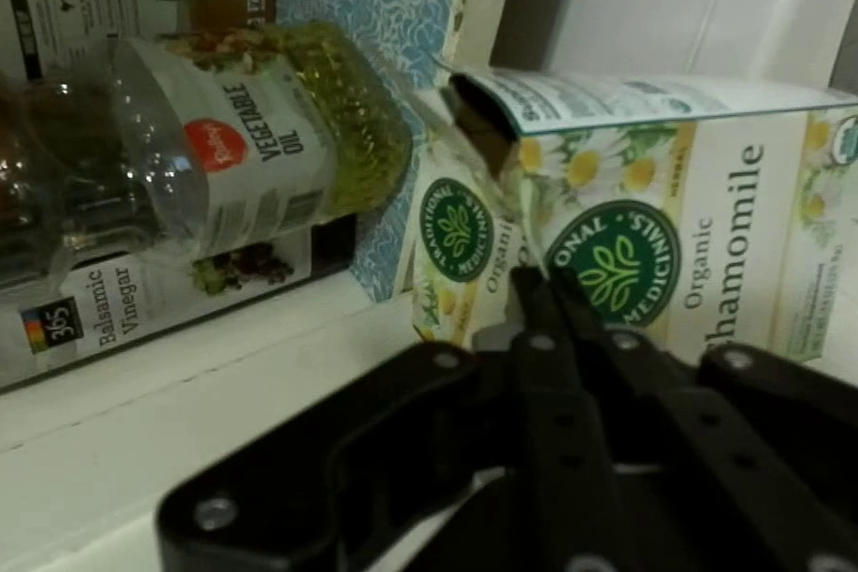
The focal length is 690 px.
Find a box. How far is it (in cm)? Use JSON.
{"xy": [664, 182], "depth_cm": 17.1}
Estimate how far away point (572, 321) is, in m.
0.139
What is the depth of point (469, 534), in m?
0.085
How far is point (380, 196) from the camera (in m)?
0.297
